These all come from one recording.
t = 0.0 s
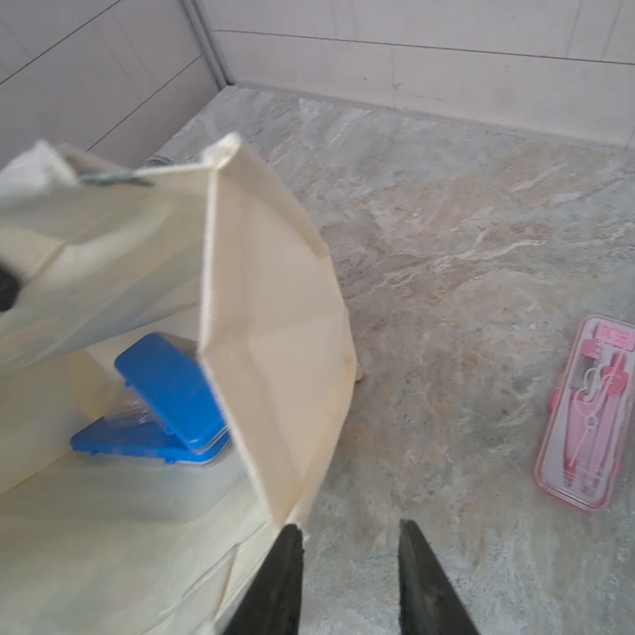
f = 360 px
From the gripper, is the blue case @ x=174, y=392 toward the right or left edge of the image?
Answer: Left
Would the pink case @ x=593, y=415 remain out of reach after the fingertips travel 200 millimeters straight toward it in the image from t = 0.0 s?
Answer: Yes
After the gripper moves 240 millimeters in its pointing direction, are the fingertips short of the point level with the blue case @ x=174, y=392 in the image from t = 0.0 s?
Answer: No
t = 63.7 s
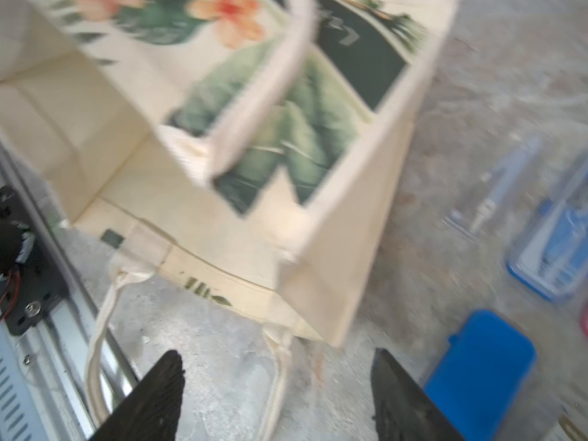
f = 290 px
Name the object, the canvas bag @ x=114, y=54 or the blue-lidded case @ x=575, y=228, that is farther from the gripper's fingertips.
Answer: The blue-lidded case
